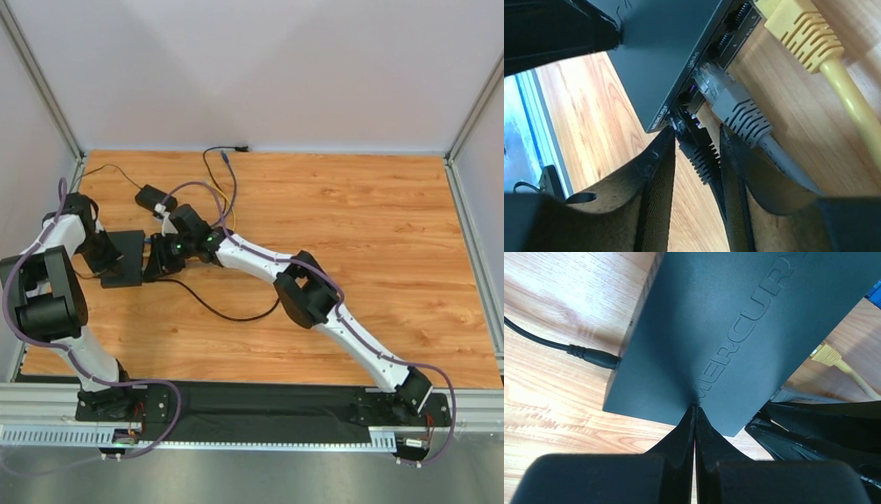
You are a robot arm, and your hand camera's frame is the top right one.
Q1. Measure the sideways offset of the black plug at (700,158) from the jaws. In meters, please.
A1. right: 0.001 m

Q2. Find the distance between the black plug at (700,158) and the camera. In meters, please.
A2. 0.138 m

